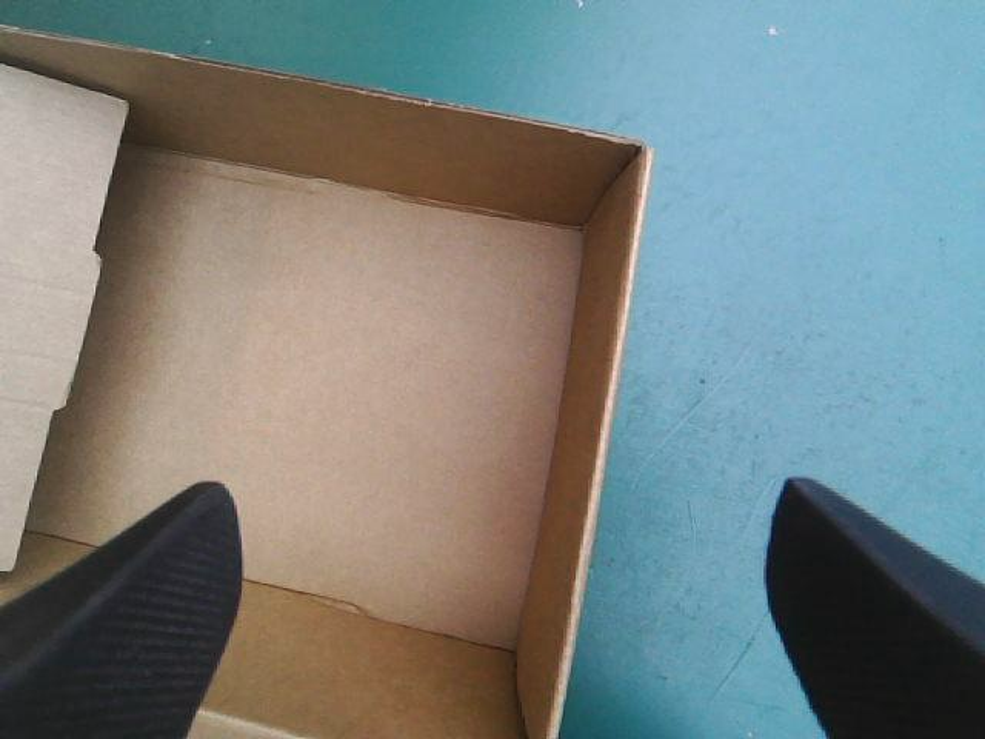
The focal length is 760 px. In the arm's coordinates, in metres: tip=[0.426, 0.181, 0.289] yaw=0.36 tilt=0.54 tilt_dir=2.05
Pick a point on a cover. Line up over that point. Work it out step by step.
Cover: pixel (37, 262)
Going straight down, the gripper lands at: (526, 491)
Gap right in the picture ≈ -0.171 m
Gap up in the picture ≈ 0.079 m
Picture right, in the arm's axes = (cos(yaw), sin(yaw)) = (cos(0.36), sin(0.36)) = (0.936, 0.352)
Picture up, in the arm's axes = (-sin(yaw), cos(yaw)) = (-0.352, 0.936)
Move = gap right · picture right + gap up · picture up = -0.171 · (0.936, 0.352) + 0.079 · (-0.352, 0.936) = (-0.188, 0.014) m
Target = tip + move = (0.426, 0.181) + (-0.188, 0.014) = (0.238, 0.195) m
Distance to move = √((-0.188)² + 0.014²) = 0.189 m
Lined up before moving (within 0.02 m)? 0.189 ≥ 0.02, so no
